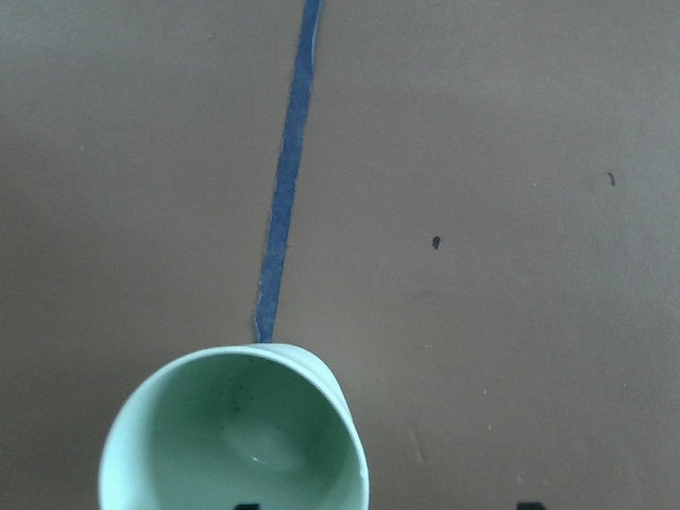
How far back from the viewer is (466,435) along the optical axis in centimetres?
21.8

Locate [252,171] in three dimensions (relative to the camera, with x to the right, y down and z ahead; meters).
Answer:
(-0.042, -0.038, 0.230)

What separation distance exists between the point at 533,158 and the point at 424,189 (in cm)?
5.1

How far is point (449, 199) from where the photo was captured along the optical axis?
225 mm

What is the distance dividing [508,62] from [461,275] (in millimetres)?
101

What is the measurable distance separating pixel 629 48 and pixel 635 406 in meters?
0.16

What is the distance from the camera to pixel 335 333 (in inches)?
8.79

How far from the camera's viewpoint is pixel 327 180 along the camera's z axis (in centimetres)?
22.8

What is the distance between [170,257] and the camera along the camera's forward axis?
22.9 centimetres

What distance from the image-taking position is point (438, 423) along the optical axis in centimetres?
21.9

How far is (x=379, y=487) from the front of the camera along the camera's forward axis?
0.716ft

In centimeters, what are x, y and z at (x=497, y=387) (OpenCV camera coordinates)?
(7.0, 6.0, 21.9)

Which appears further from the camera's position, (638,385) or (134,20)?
(134,20)

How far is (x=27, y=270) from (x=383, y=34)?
0.20 meters

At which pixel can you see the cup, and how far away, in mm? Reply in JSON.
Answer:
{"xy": [239, 436], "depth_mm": 215}

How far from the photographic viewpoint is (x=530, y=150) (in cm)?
22.4
